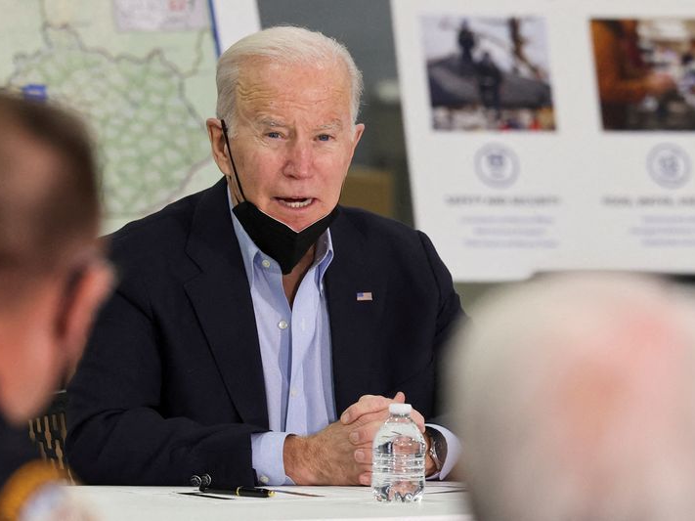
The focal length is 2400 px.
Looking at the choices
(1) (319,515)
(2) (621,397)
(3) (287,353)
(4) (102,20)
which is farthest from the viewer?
(4) (102,20)

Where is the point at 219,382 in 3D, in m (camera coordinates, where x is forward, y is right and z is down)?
(4.95, -0.26, 0.25)

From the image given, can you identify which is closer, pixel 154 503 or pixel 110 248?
pixel 154 503

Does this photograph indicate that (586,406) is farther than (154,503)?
No

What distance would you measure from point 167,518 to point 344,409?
1.84 m

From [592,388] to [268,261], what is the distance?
4.14m

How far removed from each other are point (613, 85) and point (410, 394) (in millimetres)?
4556

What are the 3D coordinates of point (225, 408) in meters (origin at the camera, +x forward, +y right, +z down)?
(4.94, -0.25, 0.30)

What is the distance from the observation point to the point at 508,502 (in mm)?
1126

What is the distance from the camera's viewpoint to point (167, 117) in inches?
341

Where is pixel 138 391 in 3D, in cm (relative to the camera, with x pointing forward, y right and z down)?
(483, -42, 26)

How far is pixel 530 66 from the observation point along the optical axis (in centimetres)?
936

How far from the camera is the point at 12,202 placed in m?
1.27

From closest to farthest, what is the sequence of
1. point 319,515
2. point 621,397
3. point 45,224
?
point 621,397 → point 45,224 → point 319,515

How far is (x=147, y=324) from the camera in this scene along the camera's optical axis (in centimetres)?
498

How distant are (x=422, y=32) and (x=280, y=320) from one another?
161 inches

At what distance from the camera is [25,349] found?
4.47ft

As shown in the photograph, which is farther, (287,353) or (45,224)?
(287,353)

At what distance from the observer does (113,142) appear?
28.0ft

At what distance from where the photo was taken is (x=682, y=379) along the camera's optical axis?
107cm

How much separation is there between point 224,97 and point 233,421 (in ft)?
2.90

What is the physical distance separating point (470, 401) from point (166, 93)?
759cm

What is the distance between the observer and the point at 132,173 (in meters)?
8.58
